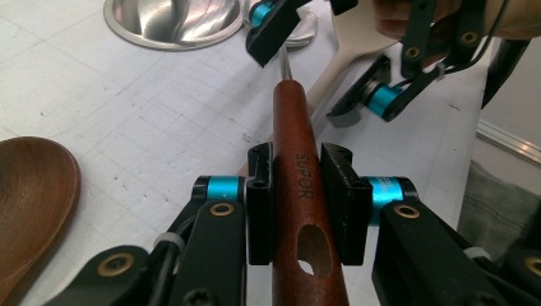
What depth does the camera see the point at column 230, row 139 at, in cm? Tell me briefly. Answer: Estimated at 21.5cm.
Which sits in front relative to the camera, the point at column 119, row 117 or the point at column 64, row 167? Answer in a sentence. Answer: The nearer one is the point at column 64, row 167.
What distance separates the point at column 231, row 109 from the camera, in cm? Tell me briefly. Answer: Somewhere near 23.2cm.
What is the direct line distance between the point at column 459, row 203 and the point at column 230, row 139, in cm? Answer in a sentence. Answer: It comes to 18.0cm.
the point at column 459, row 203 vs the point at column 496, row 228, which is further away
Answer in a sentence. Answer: It would be the point at column 496, row 228.
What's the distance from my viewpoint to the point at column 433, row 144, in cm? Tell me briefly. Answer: Estimated at 23.4cm.
